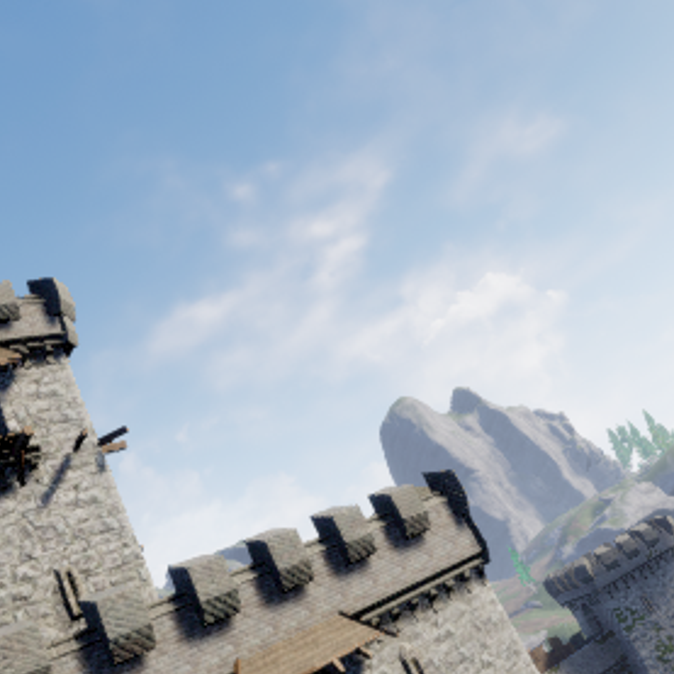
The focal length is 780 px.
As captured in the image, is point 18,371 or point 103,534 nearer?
point 103,534

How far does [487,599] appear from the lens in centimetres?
3103

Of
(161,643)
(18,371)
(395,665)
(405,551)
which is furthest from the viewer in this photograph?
(18,371)

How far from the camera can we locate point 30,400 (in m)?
32.0

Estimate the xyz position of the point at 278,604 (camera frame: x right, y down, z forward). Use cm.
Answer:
(-195, 883, 2590)

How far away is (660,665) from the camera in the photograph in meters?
73.9

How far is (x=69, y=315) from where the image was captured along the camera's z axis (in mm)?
34804

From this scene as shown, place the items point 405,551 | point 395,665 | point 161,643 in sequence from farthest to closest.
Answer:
point 405,551 → point 395,665 → point 161,643

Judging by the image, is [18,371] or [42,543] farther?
[18,371]

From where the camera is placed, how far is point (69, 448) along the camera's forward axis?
3163 cm

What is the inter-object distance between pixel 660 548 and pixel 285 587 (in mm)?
63368

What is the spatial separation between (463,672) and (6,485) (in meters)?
18.2

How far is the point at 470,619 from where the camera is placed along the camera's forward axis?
30.1m

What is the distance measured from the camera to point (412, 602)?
28.8 metres

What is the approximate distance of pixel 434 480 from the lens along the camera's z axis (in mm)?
32761

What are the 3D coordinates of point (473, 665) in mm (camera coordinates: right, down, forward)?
(4971, 12069, 28918)

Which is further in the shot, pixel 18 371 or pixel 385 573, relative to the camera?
pixel 18 371

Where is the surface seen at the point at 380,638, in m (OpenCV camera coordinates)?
(1.50, 10.53, 27.44)

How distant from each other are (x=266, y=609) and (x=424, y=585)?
22.5ft

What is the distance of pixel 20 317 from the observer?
33.1m

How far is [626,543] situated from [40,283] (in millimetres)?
64094

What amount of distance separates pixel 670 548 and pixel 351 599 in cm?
6147

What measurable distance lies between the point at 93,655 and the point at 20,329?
1573 centimetres
